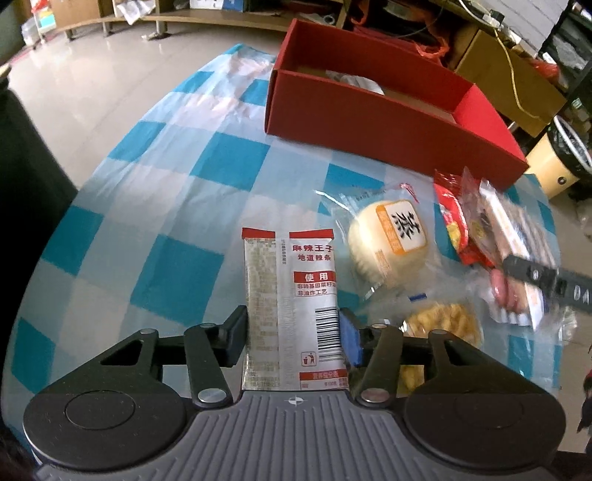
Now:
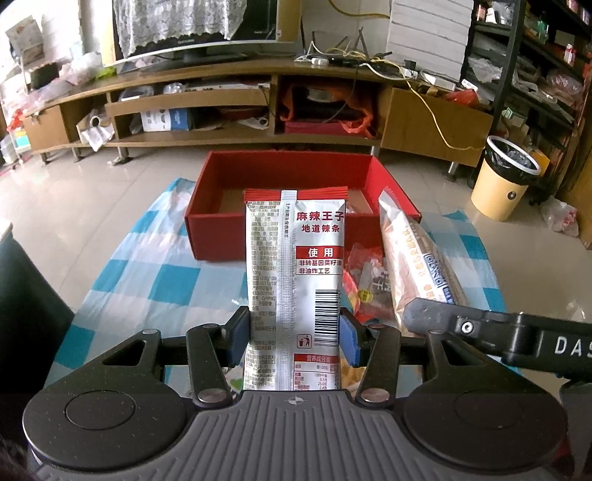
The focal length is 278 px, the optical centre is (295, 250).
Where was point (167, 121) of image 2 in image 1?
[220, 0]
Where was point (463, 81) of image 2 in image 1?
[545, 55]
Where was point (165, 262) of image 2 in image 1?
[220, 130]
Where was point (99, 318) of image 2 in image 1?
[113, 198]
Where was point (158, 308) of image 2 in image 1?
[204, 190]
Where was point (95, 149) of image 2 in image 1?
[130, 22]
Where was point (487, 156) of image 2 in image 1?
[550, 133]
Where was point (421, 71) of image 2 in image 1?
[508, 26]
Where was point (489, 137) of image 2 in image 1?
[557, 117]
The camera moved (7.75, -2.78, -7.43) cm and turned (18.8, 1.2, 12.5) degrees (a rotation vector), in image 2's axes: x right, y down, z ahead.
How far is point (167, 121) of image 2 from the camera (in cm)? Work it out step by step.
Same point in image 1: (220, 0)
Lens distortion: too large to triangulate
Depth by eye ≈ 95.7 cm
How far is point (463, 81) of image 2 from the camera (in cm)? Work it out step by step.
Same point in image 1: (545, 55)
Lens distortion: too large to triangulate
Depth by eye ≈ 83.9 cm
